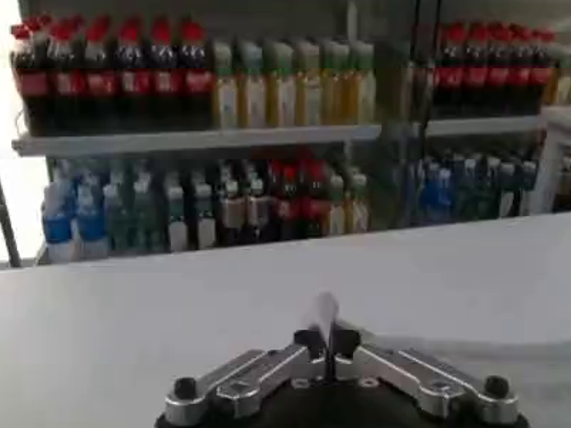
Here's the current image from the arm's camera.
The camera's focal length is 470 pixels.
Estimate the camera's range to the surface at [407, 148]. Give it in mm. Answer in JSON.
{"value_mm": 1198}
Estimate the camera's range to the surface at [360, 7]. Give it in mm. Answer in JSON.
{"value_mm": 1487}
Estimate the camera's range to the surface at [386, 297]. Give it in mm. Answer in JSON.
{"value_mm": 385}
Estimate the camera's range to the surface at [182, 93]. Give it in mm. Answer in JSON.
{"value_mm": 1130}
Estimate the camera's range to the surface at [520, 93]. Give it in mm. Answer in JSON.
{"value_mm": 1342}
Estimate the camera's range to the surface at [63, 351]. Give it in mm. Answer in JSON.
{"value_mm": 322}
